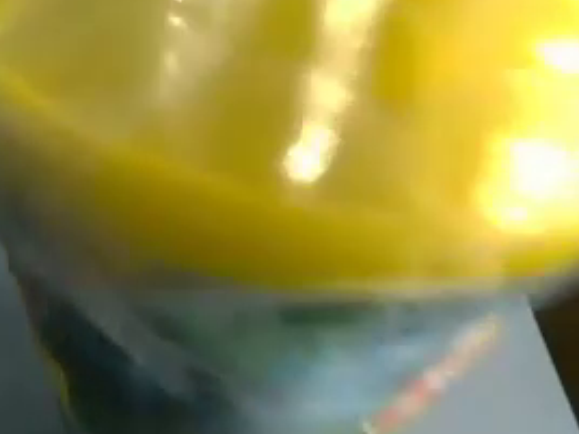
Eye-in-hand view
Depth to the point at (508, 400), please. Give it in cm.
~25.9 cm
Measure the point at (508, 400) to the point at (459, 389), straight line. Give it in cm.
~1.7 cm
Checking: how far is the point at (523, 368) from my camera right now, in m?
~0.266 m
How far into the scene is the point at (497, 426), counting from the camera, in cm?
~25.4 cm
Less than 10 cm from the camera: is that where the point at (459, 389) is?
No
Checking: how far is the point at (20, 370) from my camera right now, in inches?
~9.4 in
